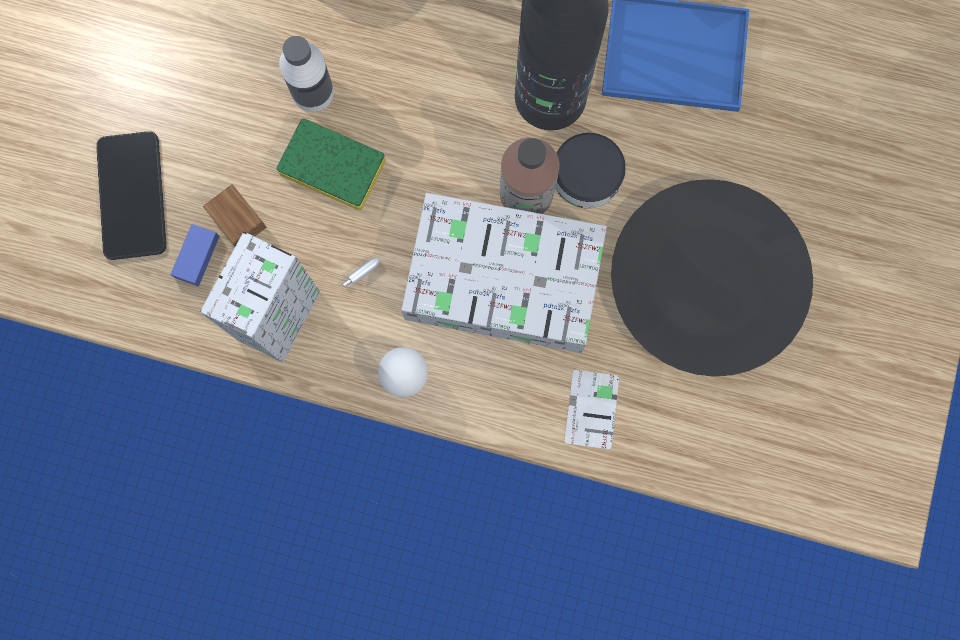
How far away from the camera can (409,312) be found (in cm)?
122.7

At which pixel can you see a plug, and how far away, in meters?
(362,271), 1.281 meters

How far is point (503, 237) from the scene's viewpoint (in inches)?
48.82

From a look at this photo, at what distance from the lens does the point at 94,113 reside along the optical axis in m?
1.330

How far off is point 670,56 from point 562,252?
301 mm

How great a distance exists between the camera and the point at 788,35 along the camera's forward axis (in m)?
1.348

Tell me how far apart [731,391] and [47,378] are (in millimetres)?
1232

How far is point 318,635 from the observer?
6.021ft

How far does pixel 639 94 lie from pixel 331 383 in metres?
0.505

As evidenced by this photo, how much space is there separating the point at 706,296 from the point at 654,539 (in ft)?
2.316

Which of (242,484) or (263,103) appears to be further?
(242,484)

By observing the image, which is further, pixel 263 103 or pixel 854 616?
pixel 854 616

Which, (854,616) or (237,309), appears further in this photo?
(854,616)

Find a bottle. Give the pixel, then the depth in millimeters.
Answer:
(306, 74), 1236 millimeters

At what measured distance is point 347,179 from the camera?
1.289 meters

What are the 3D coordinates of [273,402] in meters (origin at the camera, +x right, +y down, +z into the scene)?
(-0.360, 0.144, 1.907)

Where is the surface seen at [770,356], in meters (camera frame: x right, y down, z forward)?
(0.332, 0.042, 1.250)

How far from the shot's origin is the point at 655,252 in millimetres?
1292

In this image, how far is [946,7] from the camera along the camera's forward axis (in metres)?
1.354
